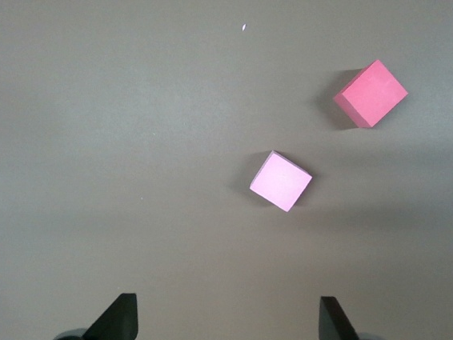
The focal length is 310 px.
Operator: how far from the pink block located at (280, 182) are the gripper tips right now
Robot: 0.281 meters away.
